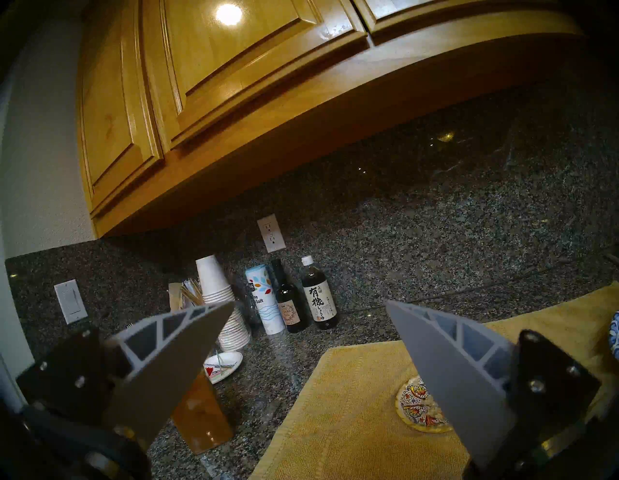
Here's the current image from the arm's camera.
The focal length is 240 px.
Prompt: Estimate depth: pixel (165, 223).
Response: 812 mm, roughly.

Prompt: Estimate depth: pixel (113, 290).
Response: 653 mm, roughly.

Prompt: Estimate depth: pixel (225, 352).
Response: 636 mm, roughly.

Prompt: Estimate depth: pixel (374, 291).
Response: 654 mm, roughly.

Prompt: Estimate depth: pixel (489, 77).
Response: 376 mm, roughly.

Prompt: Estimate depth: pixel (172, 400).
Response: 68 mm, roughly.

